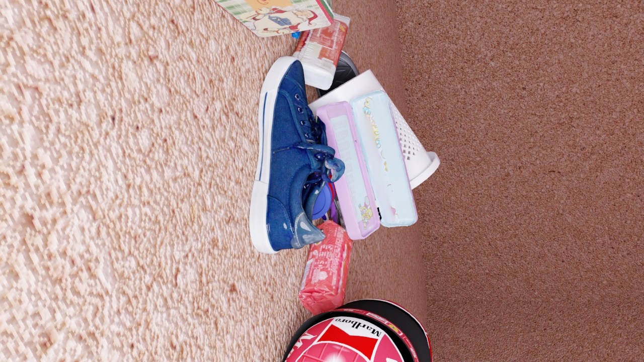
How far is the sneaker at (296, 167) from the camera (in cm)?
62.6
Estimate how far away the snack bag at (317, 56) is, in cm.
81.6
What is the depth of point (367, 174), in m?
0.65
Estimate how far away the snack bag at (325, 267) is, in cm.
76.7
